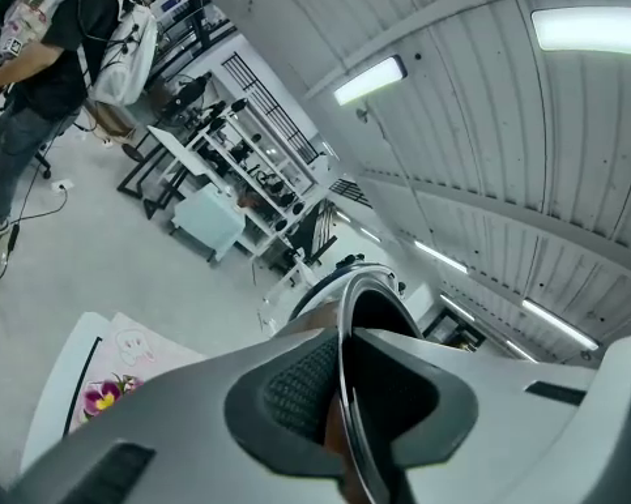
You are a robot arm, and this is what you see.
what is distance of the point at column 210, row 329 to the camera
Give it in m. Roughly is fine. 1.60 metres from the camera.
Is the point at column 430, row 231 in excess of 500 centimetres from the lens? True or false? False.
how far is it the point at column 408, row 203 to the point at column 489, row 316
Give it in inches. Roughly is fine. Close to 138 inches.
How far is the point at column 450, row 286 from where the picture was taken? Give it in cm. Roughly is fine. 438 centimetres, roughly.
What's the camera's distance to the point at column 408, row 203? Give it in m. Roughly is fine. The camera is 3.41 metres from the point at column 408, row 203.
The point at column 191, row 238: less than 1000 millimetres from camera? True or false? False.
